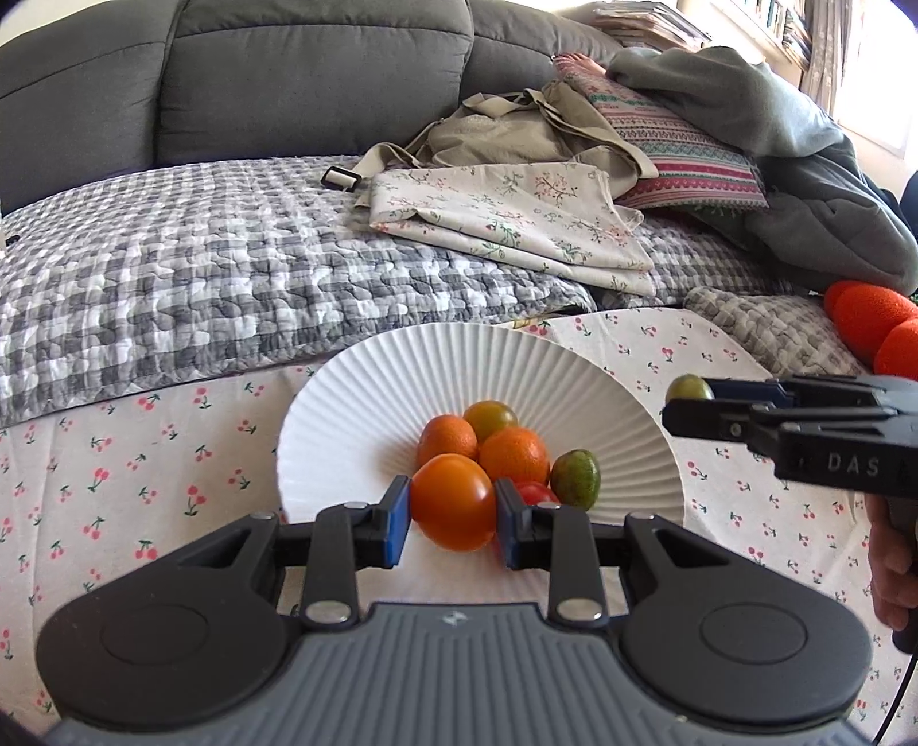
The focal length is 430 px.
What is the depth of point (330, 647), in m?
0.053
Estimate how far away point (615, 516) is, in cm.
20.8
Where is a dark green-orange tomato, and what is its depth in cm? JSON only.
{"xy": [489, 417], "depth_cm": 24.0}
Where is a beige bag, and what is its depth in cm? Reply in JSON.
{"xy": [516, 132], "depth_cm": 56.4}
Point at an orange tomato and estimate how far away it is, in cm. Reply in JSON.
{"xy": [452, 501], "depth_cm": 13.3}
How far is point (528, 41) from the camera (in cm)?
71.0
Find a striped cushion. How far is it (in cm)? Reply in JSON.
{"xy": [689, 149], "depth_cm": 51.4}
